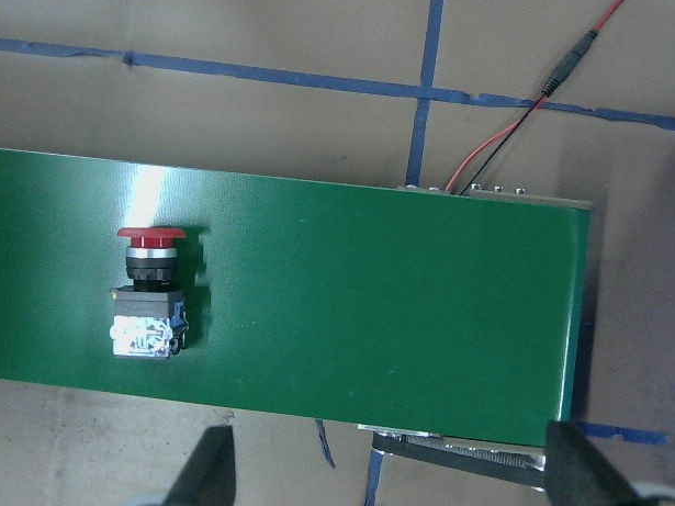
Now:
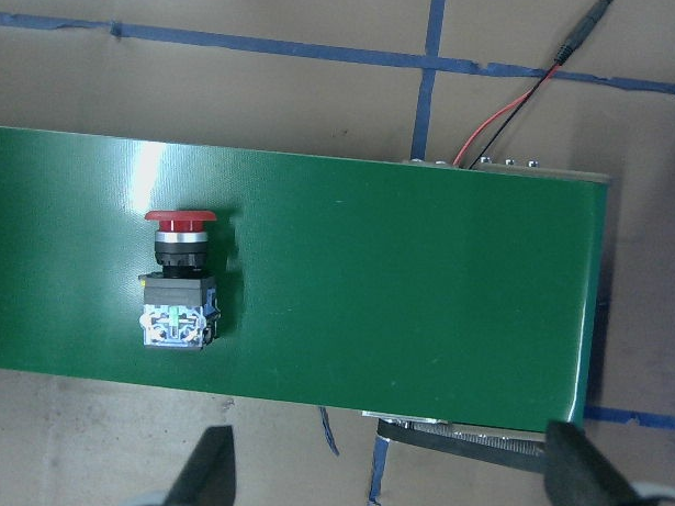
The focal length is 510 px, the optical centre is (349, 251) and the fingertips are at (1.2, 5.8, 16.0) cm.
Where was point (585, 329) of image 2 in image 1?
[570, 348]
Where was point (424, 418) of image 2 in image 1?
[415, 431]
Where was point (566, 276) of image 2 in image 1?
[551, 296]
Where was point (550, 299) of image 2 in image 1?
[534, 317]
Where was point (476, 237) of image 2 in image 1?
[463, 260]
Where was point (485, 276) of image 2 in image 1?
[471, 296]
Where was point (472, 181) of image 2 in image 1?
[458, 206]
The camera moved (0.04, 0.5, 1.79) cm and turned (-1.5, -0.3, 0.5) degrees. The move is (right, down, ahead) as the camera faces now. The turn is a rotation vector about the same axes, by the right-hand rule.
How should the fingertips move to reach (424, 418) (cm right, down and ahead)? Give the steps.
Match in image 1: (415, 431)
Lens distortion: small
Without the rotation = (415, 431) rotated by (1.5, 0.3, -0.5) degrees = (419, 416)
Parallax in x = 419 - 424 = -5 px, too small to triangulate
Depth ≈ 30.7 cm
Right of the camera = (x - centre x) · depth / focal length = (424 - 349) · 30.7 / 510 = 4.5 cm
Down from the camera = (y - centre y) · depth / focal length = (418 - 251) · 30.7 / 510 = 10.1 cm
Offset = (right, down, depth) - fingertips = (4.5, 10.1, 30.7) - (1.2, 5.8, 16.0) = (3.3, 4.3, 14.7) cm
Would the fingertips close on that exact spot? no
